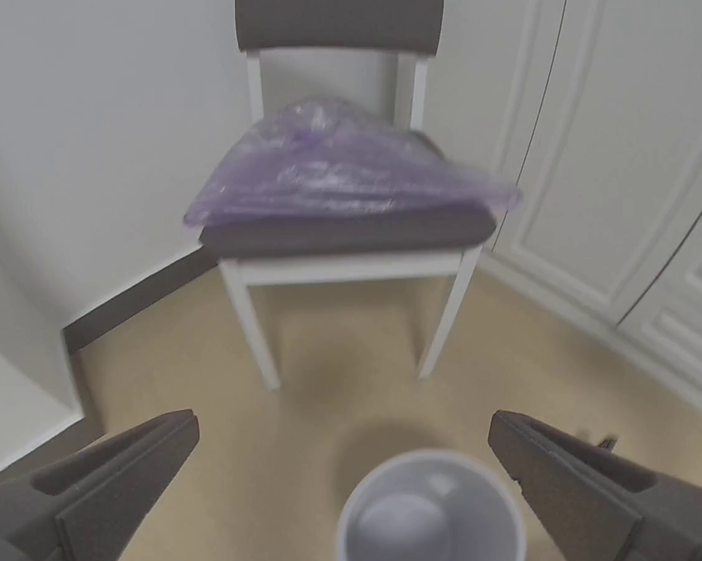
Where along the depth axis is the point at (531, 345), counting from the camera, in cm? Close to 77.5 cm.
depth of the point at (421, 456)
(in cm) Maybe 39.4 cm.
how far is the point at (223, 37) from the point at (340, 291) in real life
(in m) My estimate is 0.716 m.
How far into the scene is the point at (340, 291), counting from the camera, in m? It's roughly 0.900 m from the lens.
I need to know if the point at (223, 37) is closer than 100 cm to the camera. Yep
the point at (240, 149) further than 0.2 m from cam Yep
